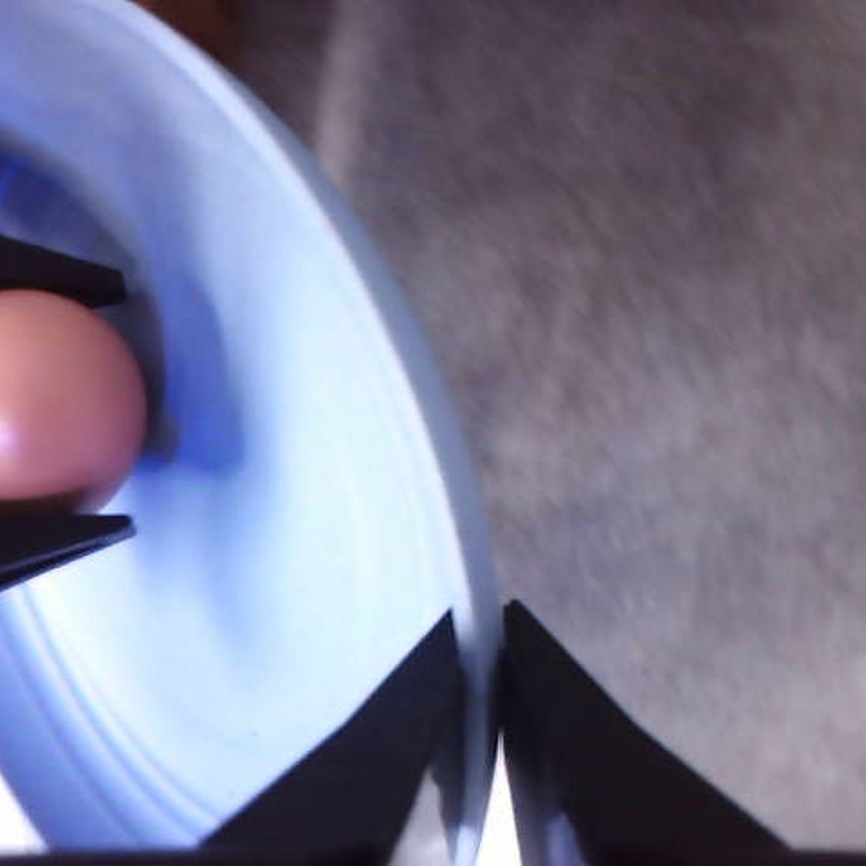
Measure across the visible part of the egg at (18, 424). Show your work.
Actual size ~ 4.0 cm
Edges: (5, 289), (27, 512)
Size in pixels = sqrt((27 - 5)**2 + (512 - 289)**2) = 224 px
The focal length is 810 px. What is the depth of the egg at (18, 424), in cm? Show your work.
Distance = focal length * actual size / size in pixels = 810 * 4.0 / 224 = 14.5 cm
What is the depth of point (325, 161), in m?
0.274
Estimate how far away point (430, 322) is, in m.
0.252
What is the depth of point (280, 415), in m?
0.146
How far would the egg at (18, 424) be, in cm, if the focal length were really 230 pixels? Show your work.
Distance = focal length * actual size / size in pixels = 230 * 4.0 / 224 = 4.1 cm
